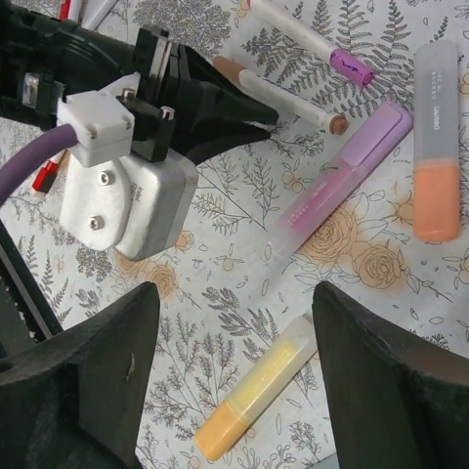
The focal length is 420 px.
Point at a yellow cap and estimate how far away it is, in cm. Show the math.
Position in the image: (223, 429)
Opposite edges: (207, 420), (232, 445)
Size in the image = √((232 − 207)² + (445 − 420)²) = 35 px
Real size ≈ 2.3 cm
Distance from the camera = focal length × real size / size in the image = 420 × 2.3 / 35 = 27.6 cm
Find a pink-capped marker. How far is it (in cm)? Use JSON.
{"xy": [344, 63], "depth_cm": 27.5}
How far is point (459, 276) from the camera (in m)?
0.239
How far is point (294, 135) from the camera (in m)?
0.300
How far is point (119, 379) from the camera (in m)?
0.100
